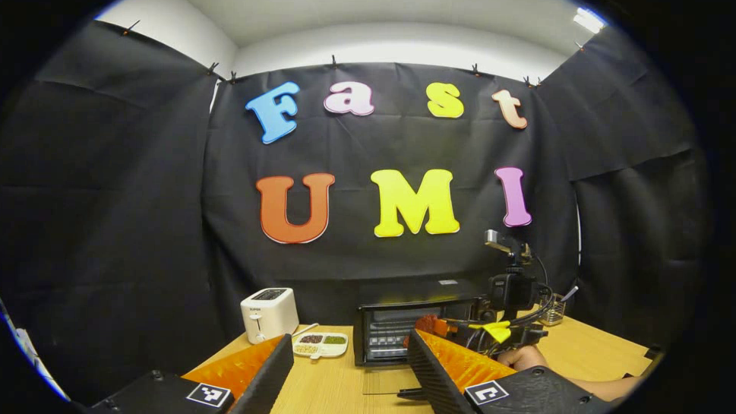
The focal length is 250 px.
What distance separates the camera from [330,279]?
2.579 ft

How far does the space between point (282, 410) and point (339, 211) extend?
712 mm

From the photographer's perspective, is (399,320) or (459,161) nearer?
(399,320)

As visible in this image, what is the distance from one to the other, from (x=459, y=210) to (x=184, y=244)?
1002mm

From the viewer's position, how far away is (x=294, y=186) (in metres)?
0.866

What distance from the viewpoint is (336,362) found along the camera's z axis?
466 mm

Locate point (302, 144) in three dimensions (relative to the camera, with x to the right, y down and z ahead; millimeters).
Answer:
(-254, -286, 912)

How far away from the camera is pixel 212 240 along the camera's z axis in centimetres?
77.2

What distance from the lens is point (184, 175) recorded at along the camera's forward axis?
0.667 m

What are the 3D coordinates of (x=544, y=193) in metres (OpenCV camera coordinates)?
(0.796, -0.095, 0.884)

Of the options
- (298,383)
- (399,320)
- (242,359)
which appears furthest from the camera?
(399,320)

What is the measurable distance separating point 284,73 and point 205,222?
854 millimetres

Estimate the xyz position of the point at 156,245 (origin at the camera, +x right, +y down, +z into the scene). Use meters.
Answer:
(-0.645, 0.113, 0.521)

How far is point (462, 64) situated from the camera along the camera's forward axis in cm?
113.4

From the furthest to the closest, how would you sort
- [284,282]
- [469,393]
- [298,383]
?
[284,282]
[298,383]
[469,393]

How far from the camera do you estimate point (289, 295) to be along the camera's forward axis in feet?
2.111

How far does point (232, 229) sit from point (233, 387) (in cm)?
84.6

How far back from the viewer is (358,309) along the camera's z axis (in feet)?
1.480

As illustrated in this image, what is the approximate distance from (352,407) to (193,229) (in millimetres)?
782

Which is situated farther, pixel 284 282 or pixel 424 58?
pixel 424 58

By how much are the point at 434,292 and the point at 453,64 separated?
1368 millimetres

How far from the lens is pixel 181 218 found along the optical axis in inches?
25.12

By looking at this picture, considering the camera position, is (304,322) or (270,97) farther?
(270,97)
